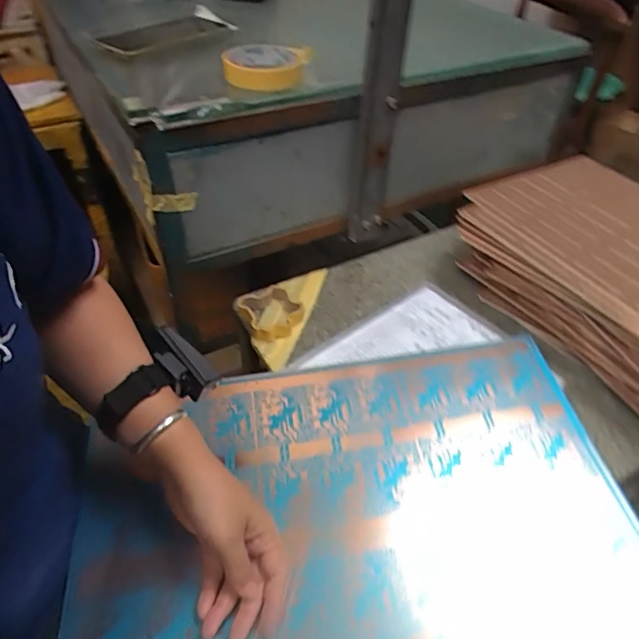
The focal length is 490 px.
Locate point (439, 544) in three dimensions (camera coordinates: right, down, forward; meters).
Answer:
(0.105, 0.198, 0.433)

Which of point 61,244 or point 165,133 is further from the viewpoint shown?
point 165,133

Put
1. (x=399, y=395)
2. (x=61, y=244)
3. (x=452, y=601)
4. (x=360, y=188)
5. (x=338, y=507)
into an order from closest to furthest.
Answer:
(x=61, y=244) → (x=452, y=601) → (x=338, y=507) → (x=399, y=395) → (x=360, y=188)

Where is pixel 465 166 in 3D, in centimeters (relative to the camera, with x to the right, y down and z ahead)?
(24.6, -25.9, 83.3)

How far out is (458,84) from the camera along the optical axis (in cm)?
62.5

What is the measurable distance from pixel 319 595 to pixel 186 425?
0.179 m

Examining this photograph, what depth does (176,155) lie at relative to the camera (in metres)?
0.502

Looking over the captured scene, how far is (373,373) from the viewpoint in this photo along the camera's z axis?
0.549 m

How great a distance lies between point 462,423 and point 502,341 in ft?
0.444

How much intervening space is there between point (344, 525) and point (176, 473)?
0.160 meters

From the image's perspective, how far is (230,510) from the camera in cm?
38.5

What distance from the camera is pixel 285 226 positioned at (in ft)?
2.105

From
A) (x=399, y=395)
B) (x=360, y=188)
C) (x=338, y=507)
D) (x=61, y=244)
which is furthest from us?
(x=360, y=188)

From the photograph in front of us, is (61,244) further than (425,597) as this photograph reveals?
No

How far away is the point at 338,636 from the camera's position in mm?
389

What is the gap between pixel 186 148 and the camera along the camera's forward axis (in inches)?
19.77

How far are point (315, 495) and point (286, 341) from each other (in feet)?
0.644

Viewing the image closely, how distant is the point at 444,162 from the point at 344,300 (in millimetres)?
328

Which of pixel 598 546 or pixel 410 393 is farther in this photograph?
pixel 410 393

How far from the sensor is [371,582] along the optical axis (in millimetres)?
415

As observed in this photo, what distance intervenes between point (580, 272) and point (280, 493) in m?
0.403

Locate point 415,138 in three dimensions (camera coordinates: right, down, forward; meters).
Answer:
(0.139, -0.262, 0.715)

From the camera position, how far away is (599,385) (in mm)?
566
